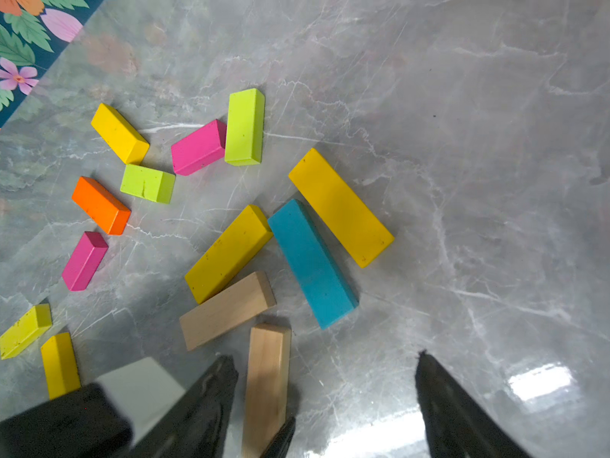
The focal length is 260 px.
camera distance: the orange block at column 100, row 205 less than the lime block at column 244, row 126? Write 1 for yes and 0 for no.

0

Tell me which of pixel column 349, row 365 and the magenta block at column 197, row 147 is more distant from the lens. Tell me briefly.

The magenta block at column 197, row 147.

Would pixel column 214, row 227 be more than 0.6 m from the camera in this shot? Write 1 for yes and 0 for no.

0

